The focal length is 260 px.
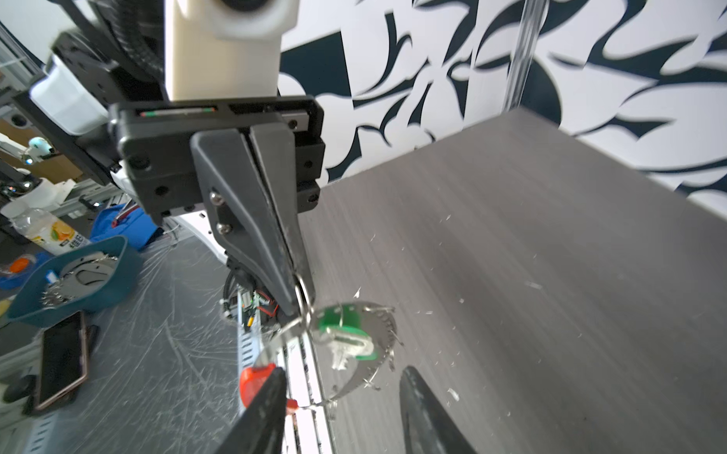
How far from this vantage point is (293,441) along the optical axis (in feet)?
1.162

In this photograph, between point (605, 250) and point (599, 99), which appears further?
point (599, 99)

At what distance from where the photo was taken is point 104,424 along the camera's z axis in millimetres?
395

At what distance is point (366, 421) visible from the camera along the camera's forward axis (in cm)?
36.0

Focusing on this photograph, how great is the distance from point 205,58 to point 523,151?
28.28 inches

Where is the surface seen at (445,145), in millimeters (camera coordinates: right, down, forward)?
(217, -205, 724)

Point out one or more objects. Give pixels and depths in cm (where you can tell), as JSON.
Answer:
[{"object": "phone", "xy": [63, 357], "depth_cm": 45.4}, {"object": "blue bowl", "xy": [69, 280], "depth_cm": 56.5}, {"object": "green key", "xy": [344, 329]}]

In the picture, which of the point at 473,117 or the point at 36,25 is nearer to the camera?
the point at 36,25

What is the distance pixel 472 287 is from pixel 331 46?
54.1 centimetres

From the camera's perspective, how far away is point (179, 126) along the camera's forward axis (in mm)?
107

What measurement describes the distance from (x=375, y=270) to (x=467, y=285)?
16.3cm

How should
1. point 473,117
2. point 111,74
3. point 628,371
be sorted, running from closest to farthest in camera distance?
point 111,74 → point 628,371 → point 473,117

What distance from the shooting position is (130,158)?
10.2 cm

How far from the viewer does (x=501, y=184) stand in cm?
60.2

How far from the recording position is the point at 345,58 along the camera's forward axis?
59.3 cm

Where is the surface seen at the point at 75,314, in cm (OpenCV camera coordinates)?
(-61.3, 17.4, 50.7)

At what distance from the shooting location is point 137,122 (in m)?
0.101

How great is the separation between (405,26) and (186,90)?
0.626m
